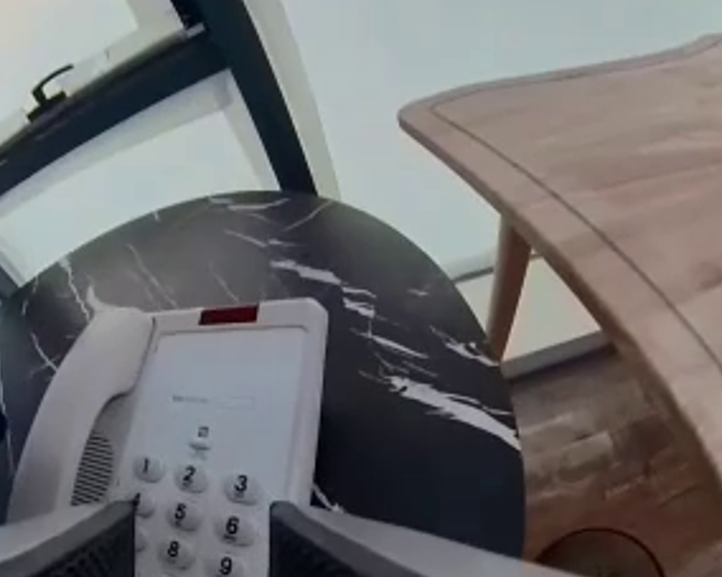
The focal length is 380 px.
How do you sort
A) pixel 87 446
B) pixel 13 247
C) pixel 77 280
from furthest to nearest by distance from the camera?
1. pixel 13 247
2. pixel 77 280
3. pixel 87 446

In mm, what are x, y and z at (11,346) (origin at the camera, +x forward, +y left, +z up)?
(365, 456, -74)

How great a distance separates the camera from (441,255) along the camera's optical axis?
1200mm

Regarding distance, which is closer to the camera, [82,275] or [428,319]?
[428,319]

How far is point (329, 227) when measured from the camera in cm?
38.4

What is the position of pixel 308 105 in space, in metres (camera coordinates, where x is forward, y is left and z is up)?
(0.833, 0.094, 0.406)

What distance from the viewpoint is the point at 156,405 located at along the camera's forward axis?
18.2cm

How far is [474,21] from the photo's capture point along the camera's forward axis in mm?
821

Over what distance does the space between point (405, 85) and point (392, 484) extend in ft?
2.890

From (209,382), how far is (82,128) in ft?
2.657

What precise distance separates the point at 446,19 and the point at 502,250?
0.571 m

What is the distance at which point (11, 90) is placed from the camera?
1.964 feet

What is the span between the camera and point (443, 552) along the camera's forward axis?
8.0 centimetres

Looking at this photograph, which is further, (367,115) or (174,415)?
(367,115)

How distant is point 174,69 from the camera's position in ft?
2.181

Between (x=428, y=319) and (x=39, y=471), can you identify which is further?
(x=428, y=319)

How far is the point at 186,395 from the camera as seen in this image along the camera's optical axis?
183 mm

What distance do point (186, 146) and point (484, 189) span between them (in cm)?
71.0

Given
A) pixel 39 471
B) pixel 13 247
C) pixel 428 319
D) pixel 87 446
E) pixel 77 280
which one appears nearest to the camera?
pixel 39 471

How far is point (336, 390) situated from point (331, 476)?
0.189ft

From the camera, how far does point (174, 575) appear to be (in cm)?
13.1

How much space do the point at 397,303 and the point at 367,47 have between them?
73.3cm

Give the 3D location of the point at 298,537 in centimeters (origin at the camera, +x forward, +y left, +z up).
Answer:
(8.4, 1.1, -6.1)
